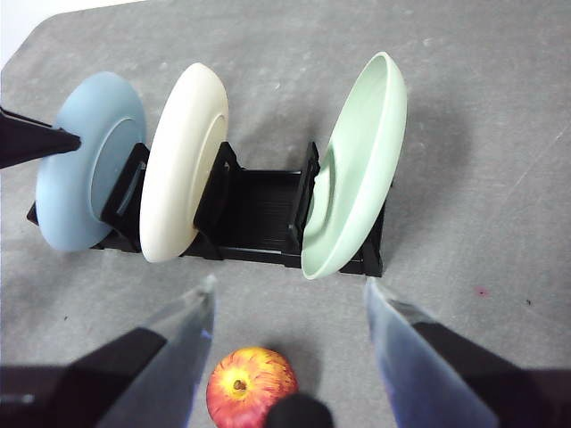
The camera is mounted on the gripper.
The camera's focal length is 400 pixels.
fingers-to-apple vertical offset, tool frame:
down by 162 mm
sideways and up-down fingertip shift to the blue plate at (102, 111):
left by 180 mm / up by 23 mm
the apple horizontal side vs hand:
left
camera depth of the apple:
314 mm
